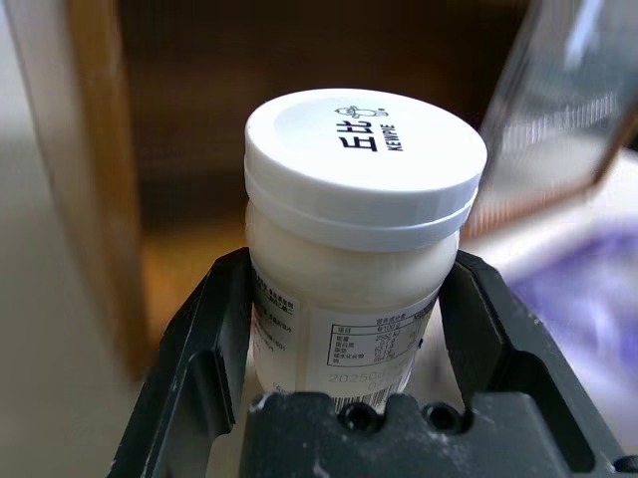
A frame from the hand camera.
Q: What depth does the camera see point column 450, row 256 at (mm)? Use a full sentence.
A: Looking through the camera, point column 450, row 256 is about 82 mm away.
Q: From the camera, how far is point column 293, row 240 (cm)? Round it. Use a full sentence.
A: Point column 293, row 240 is at a depth of 7 cm.
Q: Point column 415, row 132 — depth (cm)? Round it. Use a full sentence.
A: From where the picture was taken, point column 415, row 132 is about 8 cm away.
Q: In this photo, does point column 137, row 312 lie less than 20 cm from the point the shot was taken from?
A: Yes
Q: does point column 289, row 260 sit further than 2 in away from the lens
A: Yes
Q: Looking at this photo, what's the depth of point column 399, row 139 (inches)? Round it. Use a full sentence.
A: Point column 399, row 139 lies at roughly 3 in from the camera.
